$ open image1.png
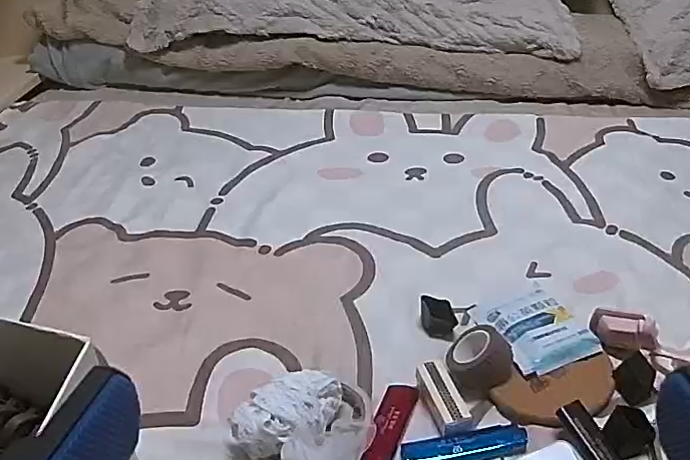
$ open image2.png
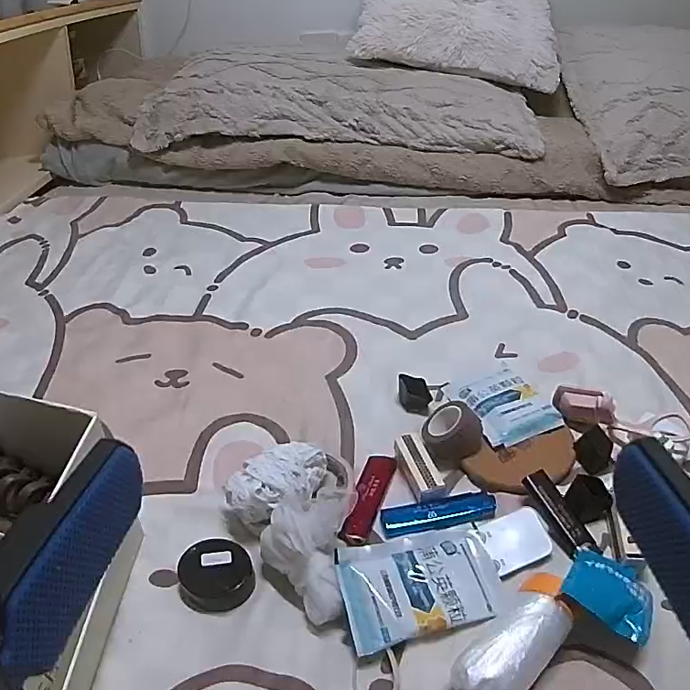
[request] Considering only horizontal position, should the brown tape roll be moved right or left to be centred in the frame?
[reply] Left.
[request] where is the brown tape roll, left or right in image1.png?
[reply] Right.
